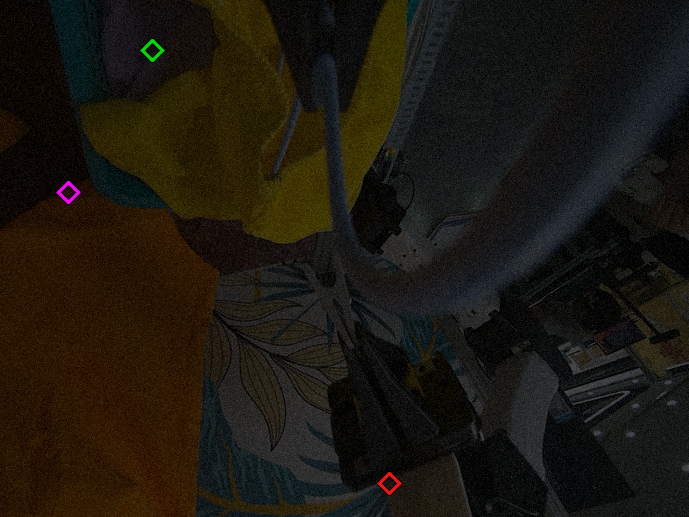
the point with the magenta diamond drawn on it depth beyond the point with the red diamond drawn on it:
11.3 cm
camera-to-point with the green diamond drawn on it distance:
23.8 cm
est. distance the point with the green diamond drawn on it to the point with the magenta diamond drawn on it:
19.0 cm
